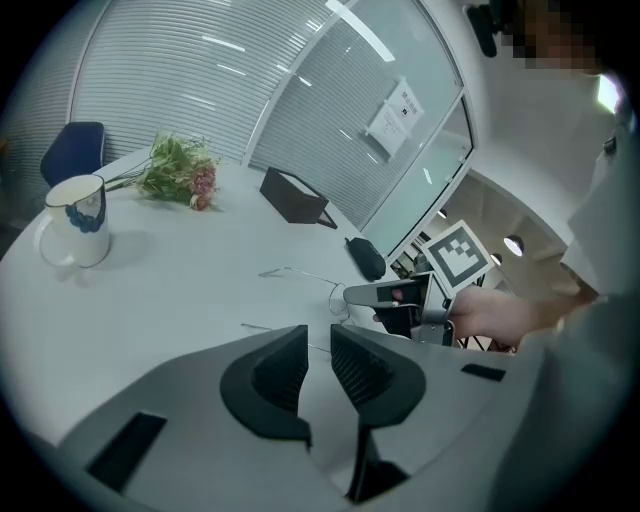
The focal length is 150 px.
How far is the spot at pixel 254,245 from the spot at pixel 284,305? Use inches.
5.3
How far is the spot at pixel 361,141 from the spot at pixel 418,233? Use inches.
66.2
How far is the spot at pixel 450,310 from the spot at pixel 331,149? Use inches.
37.1
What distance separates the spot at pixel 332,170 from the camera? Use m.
0.880
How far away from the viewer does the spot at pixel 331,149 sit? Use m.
0.781
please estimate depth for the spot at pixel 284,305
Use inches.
8.4
